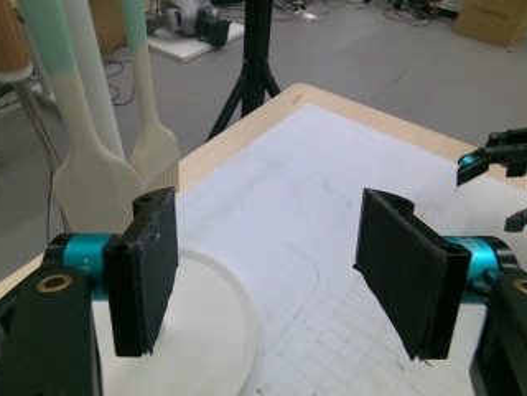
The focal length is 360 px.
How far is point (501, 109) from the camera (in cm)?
191.9
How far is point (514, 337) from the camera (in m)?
0.055
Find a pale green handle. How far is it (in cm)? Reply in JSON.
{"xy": [55, 58], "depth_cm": 12.7}
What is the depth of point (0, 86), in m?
1.897
